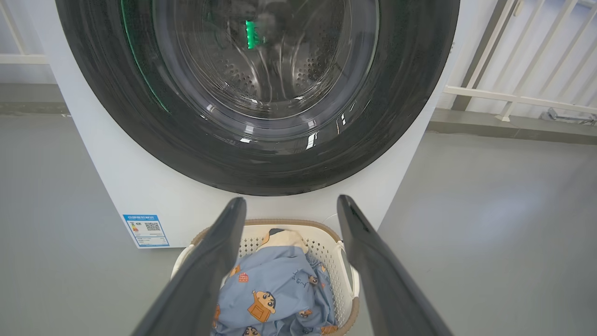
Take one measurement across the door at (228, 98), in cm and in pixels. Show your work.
Real size ~ 45.0 cm
Edges: (97, 98), (428, 98)
Size in the image = 428 - 97 = 331 px
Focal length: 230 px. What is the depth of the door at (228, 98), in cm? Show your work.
Distance from the camera = focal length * real size / size in the image = 230 * 45.0 / 331 = 31.3 cm
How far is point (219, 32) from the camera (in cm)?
32.8
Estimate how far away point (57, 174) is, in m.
0.695
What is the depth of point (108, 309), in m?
0.418
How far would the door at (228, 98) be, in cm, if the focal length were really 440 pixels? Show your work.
Distance from the camera = focal length * real size / size in the image = 440 * 45.0 / 331 = 59.8 cm
